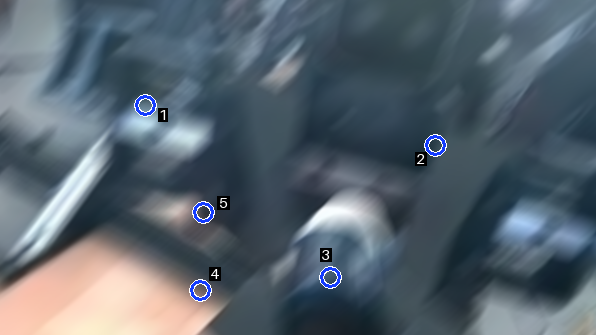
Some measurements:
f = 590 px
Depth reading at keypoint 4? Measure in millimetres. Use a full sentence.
Looking through the camera, keypoint 4 is about 619 mm away.
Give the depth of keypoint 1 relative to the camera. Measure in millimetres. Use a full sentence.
Relative to the camera, keypoint 1 sits at a depth of 223 mm.
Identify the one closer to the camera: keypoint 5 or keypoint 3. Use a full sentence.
Of keypoint 3 and keypoint 5, the one nearer the lens is keypoint 3.
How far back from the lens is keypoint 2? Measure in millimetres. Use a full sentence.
The distance between the lens and keypoint 2 is 196 mm.
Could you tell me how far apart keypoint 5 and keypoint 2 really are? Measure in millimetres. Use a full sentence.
Measured point to point, keypoint 5 and keypoint 2 are 86 mm apart.
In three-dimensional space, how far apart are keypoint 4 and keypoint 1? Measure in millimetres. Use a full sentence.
The direct distance between keypoint 4 and keypoint 1 works out to 429 mm.
